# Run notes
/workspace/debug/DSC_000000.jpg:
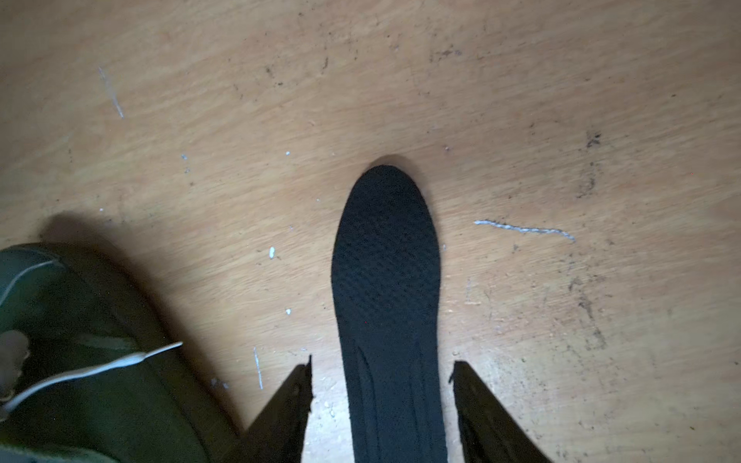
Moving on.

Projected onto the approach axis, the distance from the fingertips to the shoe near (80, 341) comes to 5.9 centimetres.
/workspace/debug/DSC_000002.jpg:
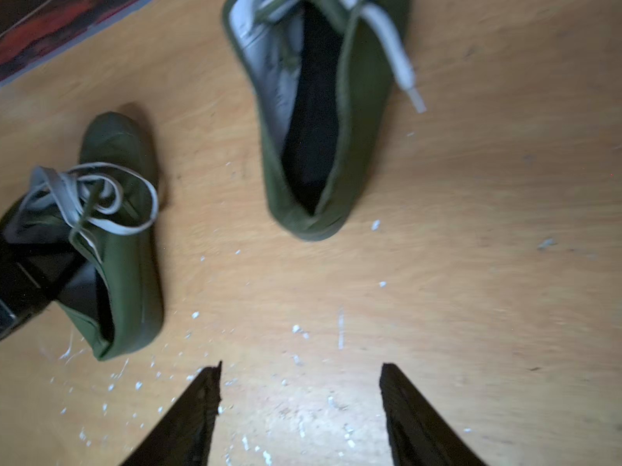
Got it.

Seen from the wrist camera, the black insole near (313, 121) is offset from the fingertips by 1.7 centimetres to the right.
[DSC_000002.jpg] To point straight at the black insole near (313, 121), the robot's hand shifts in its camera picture up.
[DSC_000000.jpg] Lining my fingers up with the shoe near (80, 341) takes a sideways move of 19.5 centimetres to the left.
